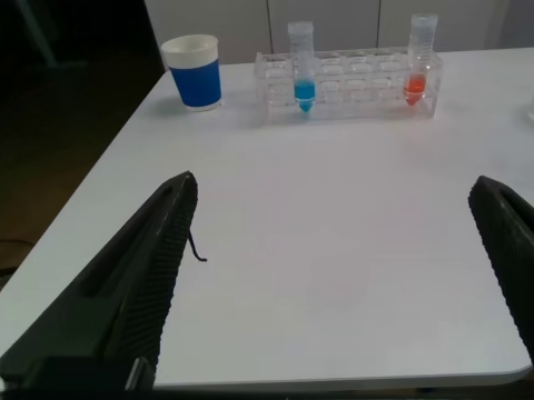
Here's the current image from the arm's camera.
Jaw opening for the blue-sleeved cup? 63 millimetres
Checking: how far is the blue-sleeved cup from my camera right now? 477 millimetres
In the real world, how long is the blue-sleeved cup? 106 millimetres
